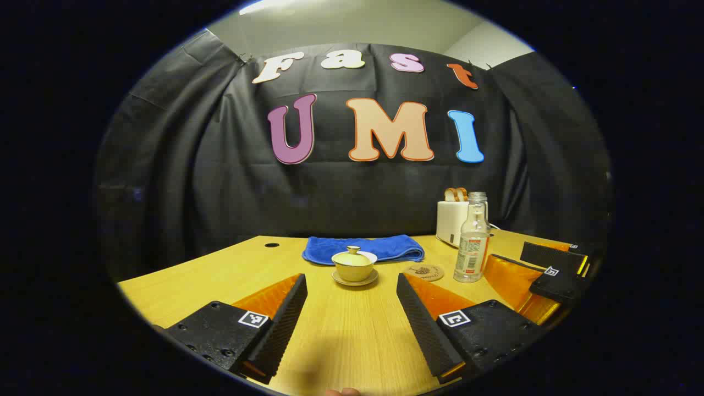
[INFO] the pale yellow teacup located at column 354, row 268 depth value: 28.7 centimeters
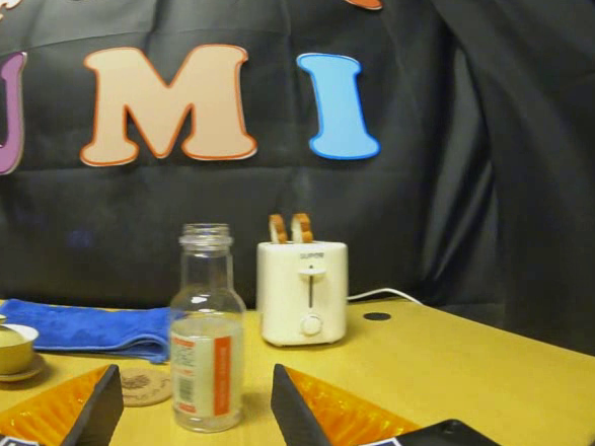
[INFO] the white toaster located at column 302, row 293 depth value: 44.9 centimeters
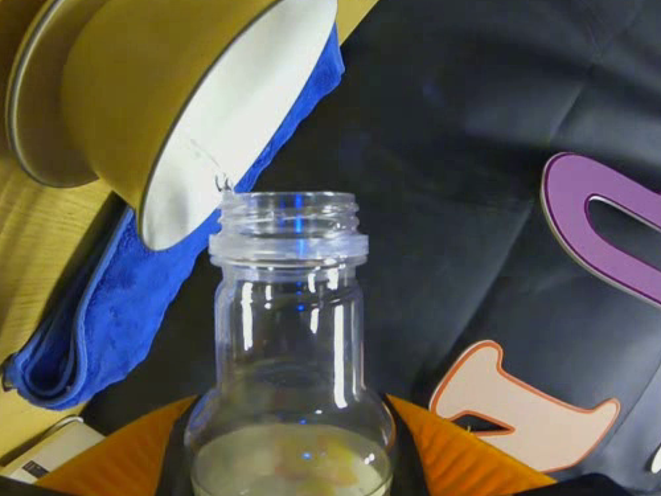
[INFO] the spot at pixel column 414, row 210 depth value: 49.4 centimeters
